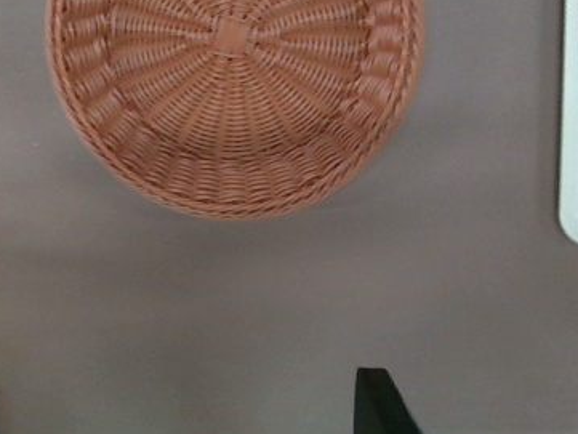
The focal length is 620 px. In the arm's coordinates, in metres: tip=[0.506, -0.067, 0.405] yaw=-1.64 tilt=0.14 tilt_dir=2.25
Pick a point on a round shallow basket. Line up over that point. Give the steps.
Round shallow basket: at (236, 2)
Going straight down, the gripper lands at: (254, 121)
Error right in the picture: about -0.015 m
Error up in the picture: about 0.099 m
Picture right, in the arm's axes = (cos(yaw), sin(yaw)) = (cos(-1.64), sin(-1.64)) = (-0.069, -0.998)
Picture up, in the arm's axes = (-sin(yaw), cos(yaw)) = (0.998, -0.069)
Move = error right * picture right + error up * picture up = -0.015 * (-0.069, -0.998) + 0.099 * (0.998, -0.069) = (0.100, 0.008) m
Goal = tip + move = (0.506, -0.067) + (0.100, 0.008) = (0.606, -0.059) m
Distance to move = sqrt(0.100^2 + 0.008^2) = 0.100 m
Lined up before the move (within 0.02 m)? 0.100 >= 0.02, so no
